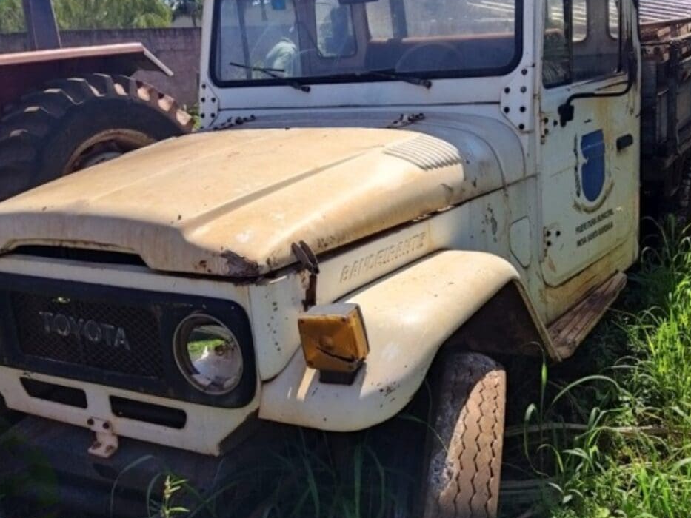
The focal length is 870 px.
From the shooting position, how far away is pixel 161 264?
2.33 meters

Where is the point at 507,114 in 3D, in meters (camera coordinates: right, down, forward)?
(0.63, -0.56, 3.37)

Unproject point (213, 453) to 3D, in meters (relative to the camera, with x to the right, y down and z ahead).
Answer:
(-0.36, 0.54, 2.45)

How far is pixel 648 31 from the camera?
5476 mm

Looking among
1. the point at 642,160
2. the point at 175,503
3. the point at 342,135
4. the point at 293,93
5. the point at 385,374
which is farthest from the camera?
the point at 642,160

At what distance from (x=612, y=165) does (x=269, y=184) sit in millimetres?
2102

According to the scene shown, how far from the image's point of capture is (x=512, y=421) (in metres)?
3.30

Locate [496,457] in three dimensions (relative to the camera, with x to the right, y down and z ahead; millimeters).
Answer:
(412, 542, 2359)

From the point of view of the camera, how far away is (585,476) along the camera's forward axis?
9.79 ft

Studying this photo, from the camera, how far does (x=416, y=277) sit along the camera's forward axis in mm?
2620

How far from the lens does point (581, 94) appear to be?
3.63m

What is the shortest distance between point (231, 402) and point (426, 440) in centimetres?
57

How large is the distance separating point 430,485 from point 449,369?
0.39m

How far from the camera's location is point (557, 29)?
3486 mm

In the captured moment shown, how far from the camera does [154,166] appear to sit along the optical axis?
121 inches

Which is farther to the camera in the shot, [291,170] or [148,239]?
[291,170]

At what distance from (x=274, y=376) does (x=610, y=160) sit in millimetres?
2453

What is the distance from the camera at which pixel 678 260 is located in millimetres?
4778

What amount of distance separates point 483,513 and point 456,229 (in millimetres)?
1088

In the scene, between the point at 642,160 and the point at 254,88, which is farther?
the point at 642,160

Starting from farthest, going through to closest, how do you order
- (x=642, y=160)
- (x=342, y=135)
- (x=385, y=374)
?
(x=642, y=160) > (x=342, y=135) > (x=385, y=374)

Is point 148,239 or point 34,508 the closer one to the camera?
point 148,239

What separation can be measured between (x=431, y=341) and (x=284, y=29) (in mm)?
2141
